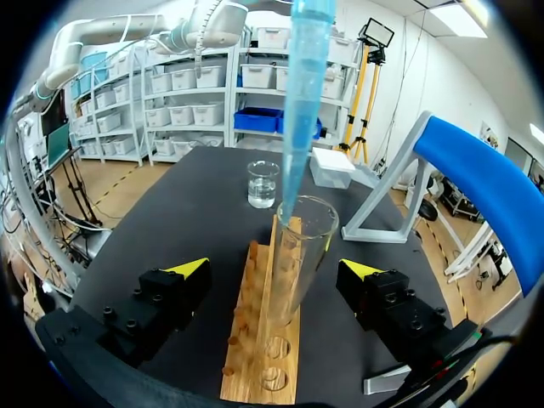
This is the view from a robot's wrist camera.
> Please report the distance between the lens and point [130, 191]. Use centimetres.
Maybe 152.1 centimetres.
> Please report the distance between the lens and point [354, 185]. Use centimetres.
Maybe 50.4 centimetres.
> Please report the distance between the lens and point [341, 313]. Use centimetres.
Maybe 20.5 centimetres.
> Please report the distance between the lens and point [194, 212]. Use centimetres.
Maybe 34.7 centimetres.
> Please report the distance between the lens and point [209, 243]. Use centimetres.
Maybe 28.9 centimetres.
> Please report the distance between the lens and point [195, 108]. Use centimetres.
Maybe 157.7 centimetres.
